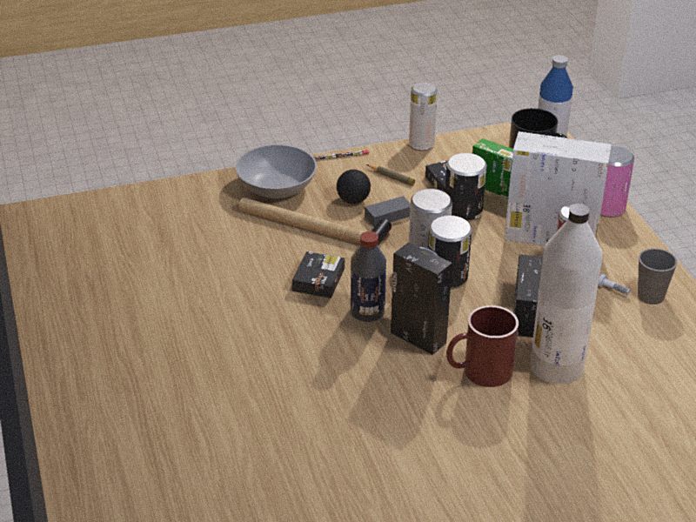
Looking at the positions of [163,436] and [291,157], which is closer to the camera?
[163,436]

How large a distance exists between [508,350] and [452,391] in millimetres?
113

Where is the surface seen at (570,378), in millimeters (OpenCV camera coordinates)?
(356, 187, 2021)

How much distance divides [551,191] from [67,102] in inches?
103.87

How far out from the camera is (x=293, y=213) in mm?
2355

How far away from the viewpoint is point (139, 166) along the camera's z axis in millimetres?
4139

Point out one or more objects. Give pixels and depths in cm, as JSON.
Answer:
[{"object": "block", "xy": [388, 210], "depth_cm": 236.7}, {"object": "can", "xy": [423, 116], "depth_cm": 252.5}]

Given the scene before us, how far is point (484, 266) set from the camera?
89.40 inches

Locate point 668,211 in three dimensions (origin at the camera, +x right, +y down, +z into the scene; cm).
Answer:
(100.4, -15.4, 395.1)

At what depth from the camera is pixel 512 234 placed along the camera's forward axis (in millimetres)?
2323

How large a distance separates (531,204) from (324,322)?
1.457ft

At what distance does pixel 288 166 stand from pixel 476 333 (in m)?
0.691

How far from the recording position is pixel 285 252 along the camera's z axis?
230.0 centimetres

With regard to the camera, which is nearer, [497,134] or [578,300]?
[578,300]

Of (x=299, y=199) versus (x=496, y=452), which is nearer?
(x=496, y=452)

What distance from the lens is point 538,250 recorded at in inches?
91.00

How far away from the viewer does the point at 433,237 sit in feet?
7.109

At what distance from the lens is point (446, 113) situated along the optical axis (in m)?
4.422
